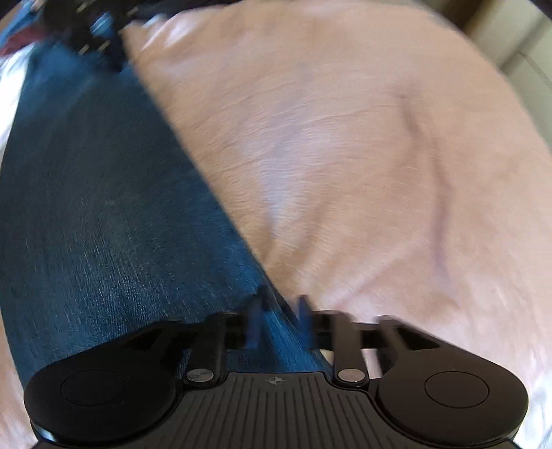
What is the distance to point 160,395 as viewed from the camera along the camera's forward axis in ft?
0.16

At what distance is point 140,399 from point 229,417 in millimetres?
22

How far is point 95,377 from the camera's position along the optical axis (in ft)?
0.16

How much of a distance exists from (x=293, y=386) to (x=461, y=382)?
0.04 meters

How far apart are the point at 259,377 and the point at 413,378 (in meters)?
0.04

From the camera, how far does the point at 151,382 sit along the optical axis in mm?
52

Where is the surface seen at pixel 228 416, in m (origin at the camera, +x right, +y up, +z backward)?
(-0.011, -0.038, -0.045)

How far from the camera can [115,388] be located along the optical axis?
4.7 centimetres

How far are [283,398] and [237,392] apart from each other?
0.01 metres

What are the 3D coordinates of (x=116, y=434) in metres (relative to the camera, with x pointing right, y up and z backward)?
(-0.032, -0.037, -0.031)

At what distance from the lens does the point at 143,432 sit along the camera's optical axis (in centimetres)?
3.7

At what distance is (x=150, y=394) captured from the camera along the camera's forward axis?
4.8cm

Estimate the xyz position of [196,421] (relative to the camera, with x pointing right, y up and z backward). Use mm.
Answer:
(-18, -38, -43)

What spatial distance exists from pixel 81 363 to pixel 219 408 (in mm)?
43

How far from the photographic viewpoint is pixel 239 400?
5.1 centimetres

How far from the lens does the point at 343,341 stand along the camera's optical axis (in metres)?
0.07

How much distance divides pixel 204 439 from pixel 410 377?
0.05 m

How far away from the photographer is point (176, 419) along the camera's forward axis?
0.140 ft
